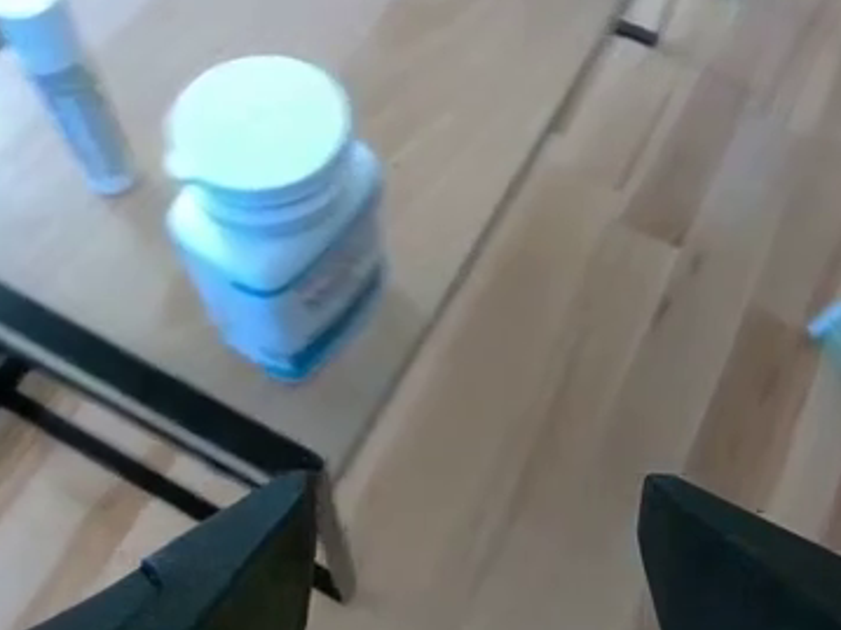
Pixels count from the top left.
The object referred to as the white bottle @ (270, 221) is roughly 8.2 cm long.
The camera sees the white bottle @ (270, 221) at a depth of 16.5 cm.
Side to side, the width of the white bottle @ (270, 221) is about 5.2 cm.
Measured from the camera, the slim vial @ (26, 10) is 19.4 cm away.
The distance of the white bottle @ (270, 221) from the slim vial @ (26, 10) is about 9.7 cm.
